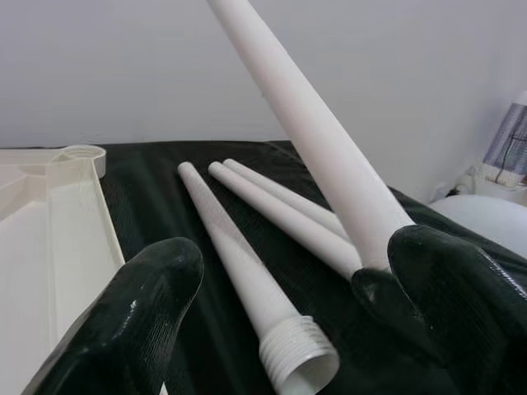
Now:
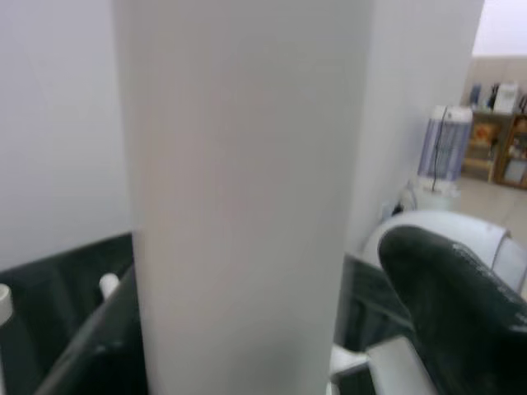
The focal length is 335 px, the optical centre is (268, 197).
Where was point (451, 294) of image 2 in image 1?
on the gripper
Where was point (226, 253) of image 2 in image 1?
out of view
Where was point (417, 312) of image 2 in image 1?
on the gripper
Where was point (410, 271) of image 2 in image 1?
on the gripper
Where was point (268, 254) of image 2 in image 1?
out of view
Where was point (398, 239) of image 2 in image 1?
on the gripper
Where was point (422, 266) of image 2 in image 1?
on the gripper
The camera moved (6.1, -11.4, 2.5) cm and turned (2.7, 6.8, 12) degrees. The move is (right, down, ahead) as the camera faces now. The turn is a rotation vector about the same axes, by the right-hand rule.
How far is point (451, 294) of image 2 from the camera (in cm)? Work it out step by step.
Match in image 1: it moves with the camera, so can't triangulate
Depth by eye ≈ 7.1 cm
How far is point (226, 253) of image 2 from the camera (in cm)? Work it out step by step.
Match in image 1: out of view, so can't triangulate
Depth by eye ≈ 5.1 cm
